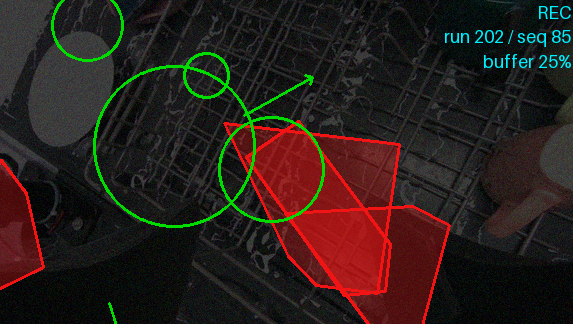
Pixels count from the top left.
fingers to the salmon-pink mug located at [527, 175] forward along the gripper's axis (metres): 0.040
